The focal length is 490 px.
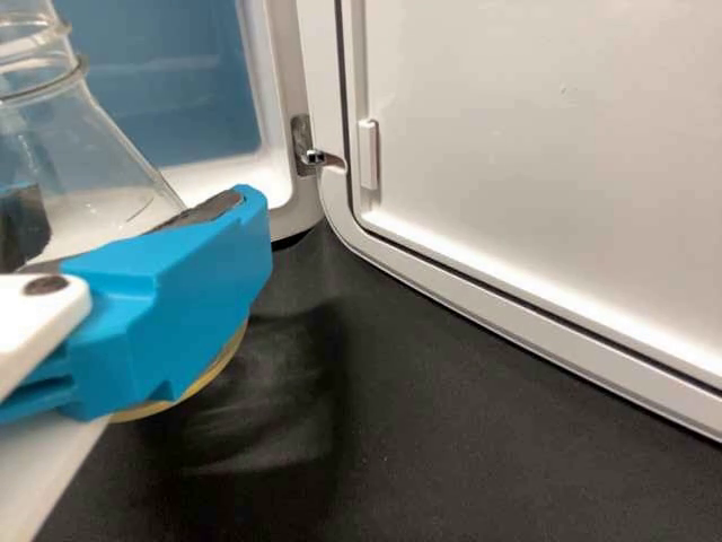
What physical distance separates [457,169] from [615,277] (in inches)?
2.96

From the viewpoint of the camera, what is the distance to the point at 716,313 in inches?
6.43

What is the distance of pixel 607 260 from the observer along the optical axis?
0.182m

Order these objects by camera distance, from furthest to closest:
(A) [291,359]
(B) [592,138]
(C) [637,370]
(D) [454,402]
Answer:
1. (A) [291,359]
2. (D) [454,402]
3. (C) [637,370]
4. (B) [592,138]

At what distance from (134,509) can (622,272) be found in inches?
7.73

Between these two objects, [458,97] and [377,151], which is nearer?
[458,97]

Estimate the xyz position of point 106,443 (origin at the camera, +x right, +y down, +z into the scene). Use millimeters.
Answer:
(-102, 70, 203)

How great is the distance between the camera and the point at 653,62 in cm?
14.4

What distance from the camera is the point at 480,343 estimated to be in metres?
0.232

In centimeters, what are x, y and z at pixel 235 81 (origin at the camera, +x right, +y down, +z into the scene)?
(-8.1, -12.7, 33.0)

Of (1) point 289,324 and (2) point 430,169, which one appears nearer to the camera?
(2) point 430,169

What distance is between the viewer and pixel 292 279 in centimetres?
28.0

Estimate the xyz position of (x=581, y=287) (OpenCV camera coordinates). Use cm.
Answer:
(8.8, 0.6, 19.5)

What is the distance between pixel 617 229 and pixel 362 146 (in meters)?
0.119

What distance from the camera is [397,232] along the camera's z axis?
0.249 meters

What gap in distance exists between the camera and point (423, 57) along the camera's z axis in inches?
7.82

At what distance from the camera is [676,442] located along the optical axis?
0.187 metres

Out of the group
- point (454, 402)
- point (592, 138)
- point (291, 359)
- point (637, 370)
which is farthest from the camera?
point (291, 359)

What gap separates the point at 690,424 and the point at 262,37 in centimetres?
26.2

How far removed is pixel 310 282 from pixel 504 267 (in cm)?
10.9

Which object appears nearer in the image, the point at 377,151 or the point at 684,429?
the point at 684,429

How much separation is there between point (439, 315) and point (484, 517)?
100mm

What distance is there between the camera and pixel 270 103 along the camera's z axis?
295 millimetres
